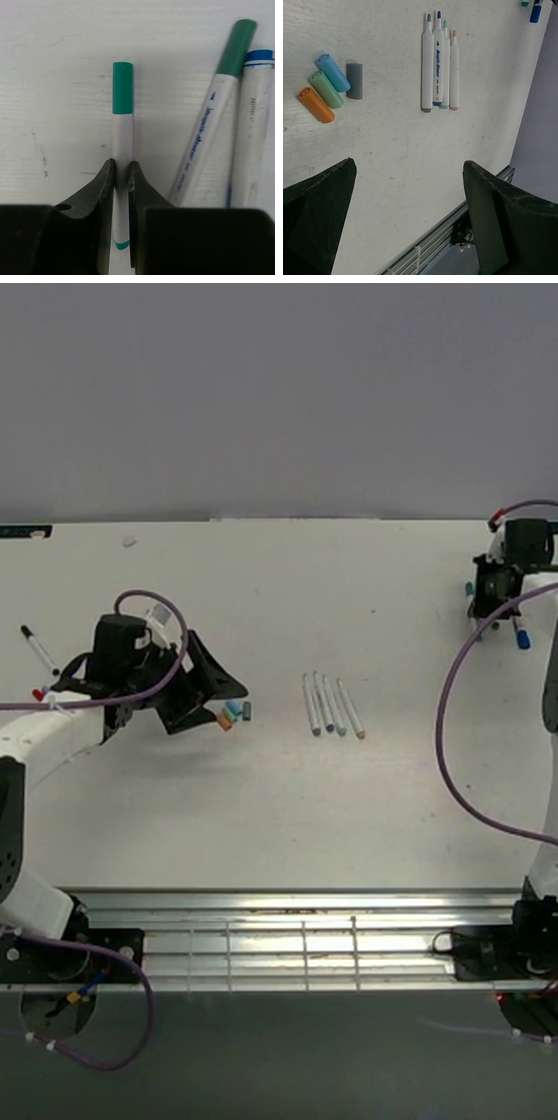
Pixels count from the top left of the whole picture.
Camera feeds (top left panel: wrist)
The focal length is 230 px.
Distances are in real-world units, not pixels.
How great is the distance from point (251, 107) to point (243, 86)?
13mm

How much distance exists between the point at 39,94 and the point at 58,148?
0.038m

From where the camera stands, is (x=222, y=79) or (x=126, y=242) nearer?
(x=222, y=79)

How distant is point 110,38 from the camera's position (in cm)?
13.7

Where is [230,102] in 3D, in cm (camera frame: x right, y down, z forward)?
(5.6, -2.1, 13.7)

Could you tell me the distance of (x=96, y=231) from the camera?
7.3 centimetres

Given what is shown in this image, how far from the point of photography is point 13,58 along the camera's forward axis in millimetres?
144

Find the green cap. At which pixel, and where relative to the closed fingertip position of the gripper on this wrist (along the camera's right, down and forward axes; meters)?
(122, 87), offset (0.001, -0.048, -0.018)

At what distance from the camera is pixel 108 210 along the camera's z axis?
105 millimetres

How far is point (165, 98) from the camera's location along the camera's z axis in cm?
14.0

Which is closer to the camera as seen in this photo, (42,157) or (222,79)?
(222,79)

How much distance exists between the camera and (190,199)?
5.69 inches

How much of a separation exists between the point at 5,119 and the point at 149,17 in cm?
11.7

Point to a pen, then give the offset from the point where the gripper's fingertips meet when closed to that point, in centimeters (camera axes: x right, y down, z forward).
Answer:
[122,134], offset (0.0, -2.0, -1.3)

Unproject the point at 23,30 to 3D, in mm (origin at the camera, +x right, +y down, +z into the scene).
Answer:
(-73, -68, 141)

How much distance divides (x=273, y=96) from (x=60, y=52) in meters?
0.133

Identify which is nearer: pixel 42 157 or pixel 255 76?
pixel 255 76

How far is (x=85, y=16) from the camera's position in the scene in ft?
0.445

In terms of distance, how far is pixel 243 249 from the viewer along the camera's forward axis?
3.1cm
